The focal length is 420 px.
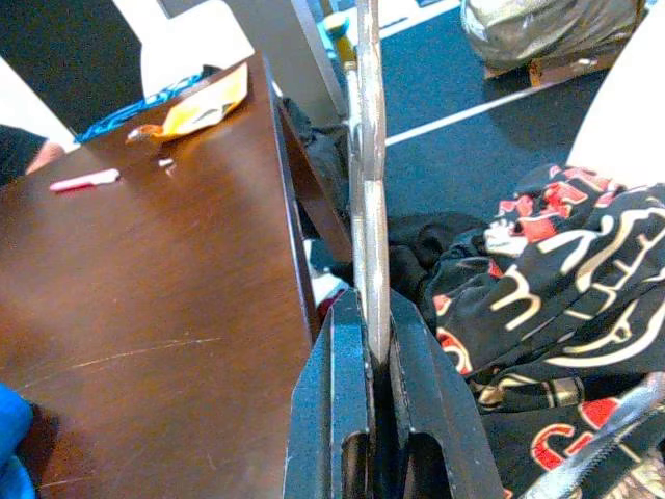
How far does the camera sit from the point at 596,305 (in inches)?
10.73

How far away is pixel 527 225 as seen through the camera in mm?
312

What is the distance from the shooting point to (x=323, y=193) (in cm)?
74.3

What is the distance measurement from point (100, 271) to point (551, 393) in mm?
354

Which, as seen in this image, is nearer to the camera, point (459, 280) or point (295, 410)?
point (295, 410)

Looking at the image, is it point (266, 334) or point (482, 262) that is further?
point (482, 262)

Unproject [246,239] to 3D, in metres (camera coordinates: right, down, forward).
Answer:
(-0.058, -0.003, 0.288)

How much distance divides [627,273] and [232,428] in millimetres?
263

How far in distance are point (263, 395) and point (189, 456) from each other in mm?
40

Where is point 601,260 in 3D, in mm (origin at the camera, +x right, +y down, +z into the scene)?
(179, 11, 279)

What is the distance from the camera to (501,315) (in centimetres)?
29.6

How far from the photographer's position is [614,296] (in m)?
0.270

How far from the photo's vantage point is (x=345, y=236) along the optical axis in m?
0.798

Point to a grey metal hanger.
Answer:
(369, 177)

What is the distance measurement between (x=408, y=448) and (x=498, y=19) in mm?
1541

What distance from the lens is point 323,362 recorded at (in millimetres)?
79

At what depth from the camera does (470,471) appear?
0.060 metres

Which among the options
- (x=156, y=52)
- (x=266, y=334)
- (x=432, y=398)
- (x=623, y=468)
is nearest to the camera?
(x=432, y=398)
